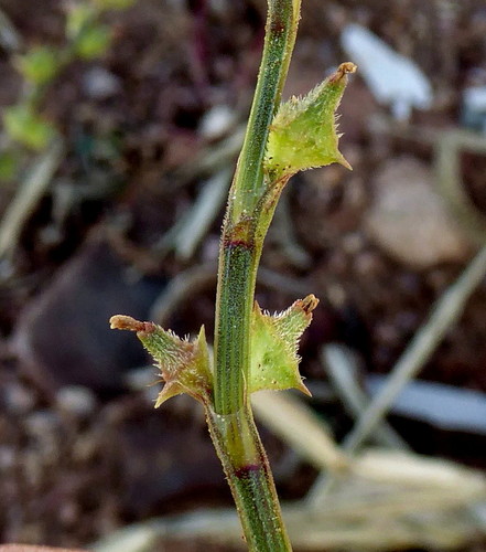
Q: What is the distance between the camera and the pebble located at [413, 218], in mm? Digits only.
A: 130
